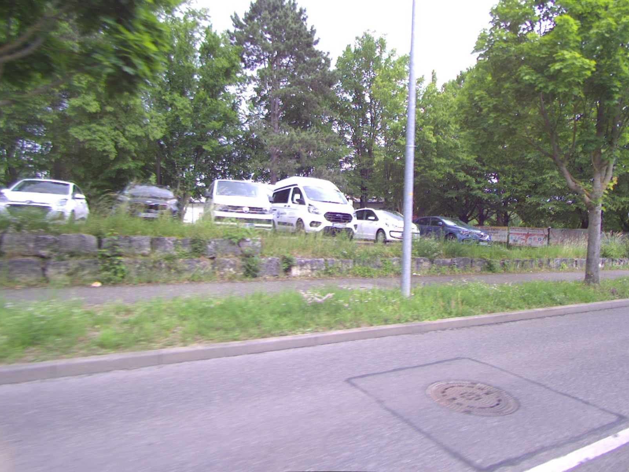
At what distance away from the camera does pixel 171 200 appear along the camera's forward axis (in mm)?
11650

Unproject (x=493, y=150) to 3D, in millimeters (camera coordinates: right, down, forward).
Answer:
(5916, -2722, 12485)

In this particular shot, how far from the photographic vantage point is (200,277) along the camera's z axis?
365 inches

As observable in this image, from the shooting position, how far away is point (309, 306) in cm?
651

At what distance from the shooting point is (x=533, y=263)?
50.0ft

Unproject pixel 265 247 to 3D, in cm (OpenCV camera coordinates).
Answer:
(-134, 31, 1073)

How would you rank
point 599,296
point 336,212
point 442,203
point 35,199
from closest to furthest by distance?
point 599,296 < point 35,199 < point 336,212 < point 442,203

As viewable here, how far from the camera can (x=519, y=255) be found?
1503 cm

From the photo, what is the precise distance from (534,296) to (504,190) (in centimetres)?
2213

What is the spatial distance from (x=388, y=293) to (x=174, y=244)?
5.26 meters

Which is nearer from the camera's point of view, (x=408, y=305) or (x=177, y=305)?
(x=177, y=305)

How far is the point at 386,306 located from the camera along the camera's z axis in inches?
262

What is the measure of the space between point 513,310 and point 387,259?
4.75m

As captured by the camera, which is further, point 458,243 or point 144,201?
point 458,243

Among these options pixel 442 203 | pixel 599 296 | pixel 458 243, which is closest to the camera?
pixel 599 296

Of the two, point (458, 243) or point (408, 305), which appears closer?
point (408, 305)

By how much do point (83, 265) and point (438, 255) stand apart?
1014 centimetres

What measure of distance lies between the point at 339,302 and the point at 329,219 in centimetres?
609

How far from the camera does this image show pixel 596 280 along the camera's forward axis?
10.7 meters

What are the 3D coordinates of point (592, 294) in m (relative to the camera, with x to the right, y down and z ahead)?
(6.84, 1.37, 9.20)

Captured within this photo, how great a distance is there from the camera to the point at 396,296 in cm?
724

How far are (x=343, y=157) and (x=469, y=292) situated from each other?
1036 inches

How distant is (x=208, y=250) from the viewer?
9888 mm
